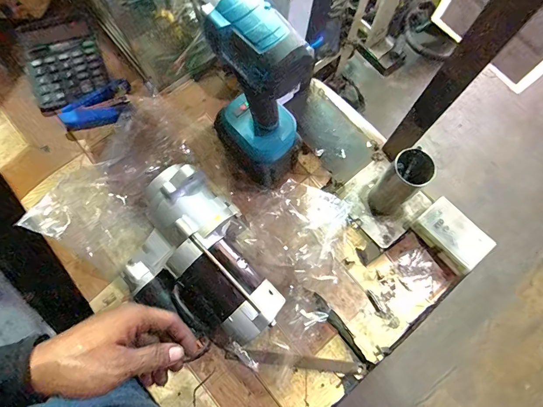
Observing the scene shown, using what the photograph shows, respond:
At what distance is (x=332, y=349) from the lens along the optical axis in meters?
0.48

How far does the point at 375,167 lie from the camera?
1.854 ft

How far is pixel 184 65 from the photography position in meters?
0.59

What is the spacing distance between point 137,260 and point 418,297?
395 mm

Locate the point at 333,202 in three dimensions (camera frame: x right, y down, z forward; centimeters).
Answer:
(9.6, -0.1, 53.0)

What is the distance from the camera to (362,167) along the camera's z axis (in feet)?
1.85

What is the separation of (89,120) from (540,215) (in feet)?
6.06

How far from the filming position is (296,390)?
468 millimetres

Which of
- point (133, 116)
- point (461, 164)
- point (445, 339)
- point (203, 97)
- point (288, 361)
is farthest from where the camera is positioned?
point (461, 164)

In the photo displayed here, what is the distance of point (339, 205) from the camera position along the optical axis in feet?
1.74

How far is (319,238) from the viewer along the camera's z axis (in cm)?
49.6

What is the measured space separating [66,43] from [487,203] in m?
1.74

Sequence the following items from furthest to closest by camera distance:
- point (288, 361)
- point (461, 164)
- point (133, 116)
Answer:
1. point (461, 164)
2. point (133, 116)
3. point (288, 361)

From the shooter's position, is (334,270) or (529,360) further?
(529,360)

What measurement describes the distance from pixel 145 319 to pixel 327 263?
0.27m

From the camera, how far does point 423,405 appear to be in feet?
4.19

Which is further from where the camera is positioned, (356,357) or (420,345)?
(420,345)

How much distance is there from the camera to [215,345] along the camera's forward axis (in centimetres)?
47.2

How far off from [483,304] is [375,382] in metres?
0.52

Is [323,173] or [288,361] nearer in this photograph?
[288,361]

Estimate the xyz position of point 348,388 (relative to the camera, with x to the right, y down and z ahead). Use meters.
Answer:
(0.105, 0.253, 0.469)

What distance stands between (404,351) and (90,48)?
139.5cm

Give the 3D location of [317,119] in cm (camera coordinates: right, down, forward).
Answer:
(8.0, -14.5, 59.3)
